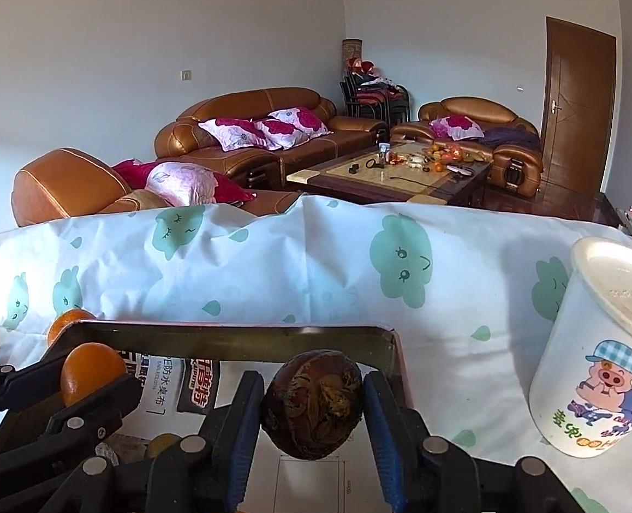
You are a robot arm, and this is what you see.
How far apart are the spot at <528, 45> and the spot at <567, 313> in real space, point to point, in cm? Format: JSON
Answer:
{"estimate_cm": 430.6}
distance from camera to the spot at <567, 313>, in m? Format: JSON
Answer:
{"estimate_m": 0.129}
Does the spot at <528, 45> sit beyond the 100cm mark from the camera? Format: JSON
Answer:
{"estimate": true}
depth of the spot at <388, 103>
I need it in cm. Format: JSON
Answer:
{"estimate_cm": 356.2}
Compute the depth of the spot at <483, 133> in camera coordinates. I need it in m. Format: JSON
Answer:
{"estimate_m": 2.914}
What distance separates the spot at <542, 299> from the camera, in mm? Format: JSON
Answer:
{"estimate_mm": 197}
